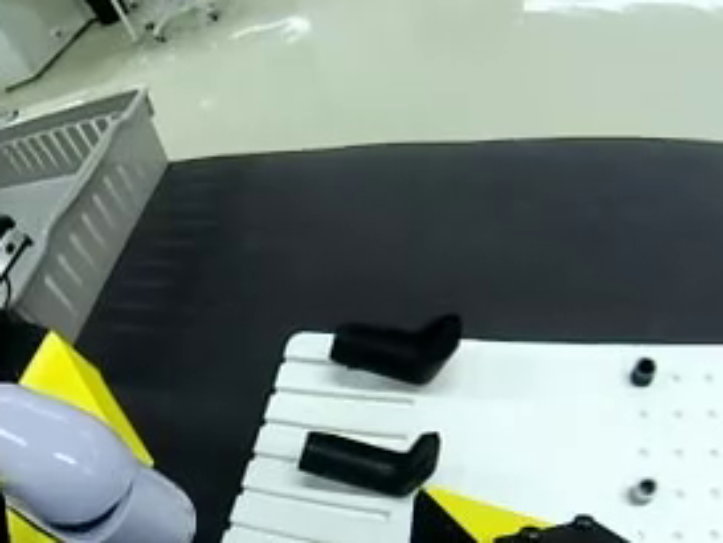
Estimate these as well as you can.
Find which of point 112,11 and point 78,86 lies farther from the camera.
Answer:
Point 112,11
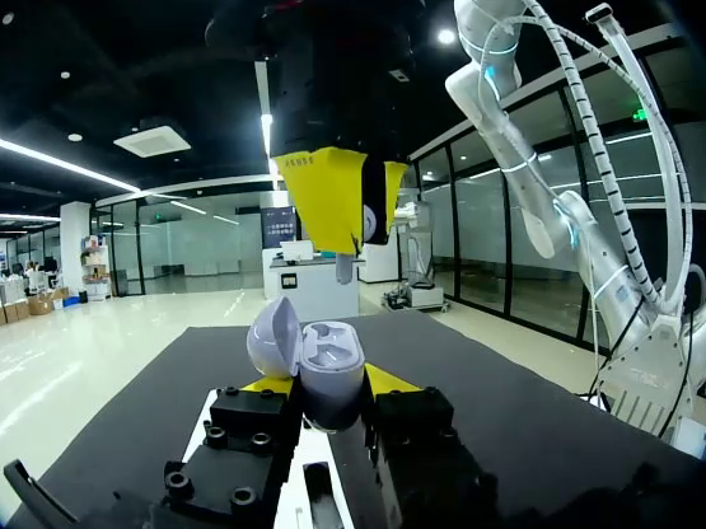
Find which of point 196,397 and point 424,361 lies farther from the camera.
Answer:
Point 424,361
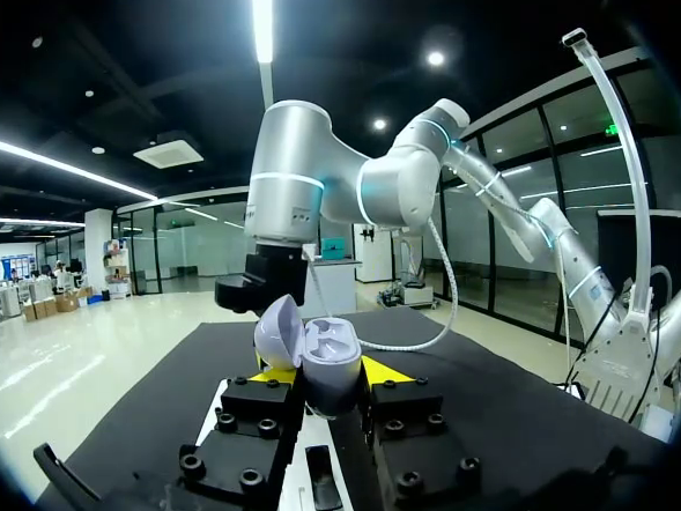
Find which of point 532,331 and point 176,178 lies farther from the camera.
Answer:
Point 176,178
